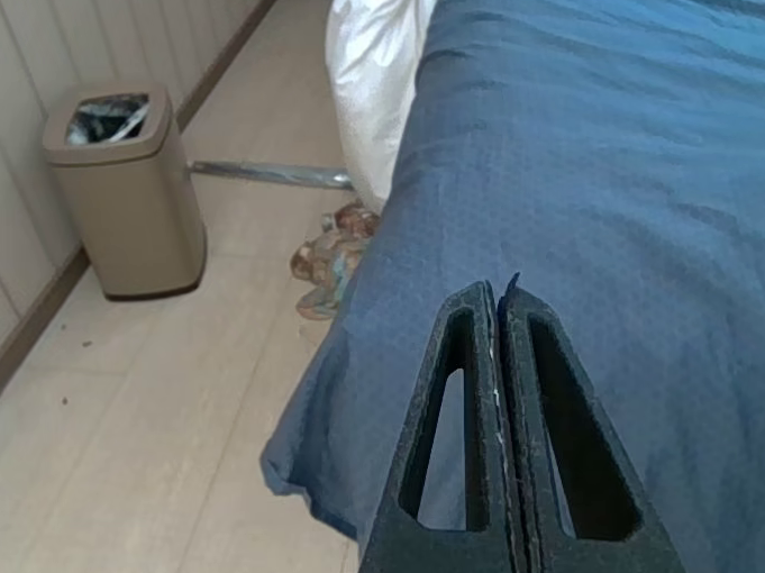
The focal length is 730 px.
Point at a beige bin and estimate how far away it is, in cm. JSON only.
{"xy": [121, 176], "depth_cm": 101.5}
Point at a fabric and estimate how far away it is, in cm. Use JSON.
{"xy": [736, 103], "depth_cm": 49.7}
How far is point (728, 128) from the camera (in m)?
0.472
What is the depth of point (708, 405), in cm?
36.4
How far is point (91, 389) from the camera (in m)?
1.044
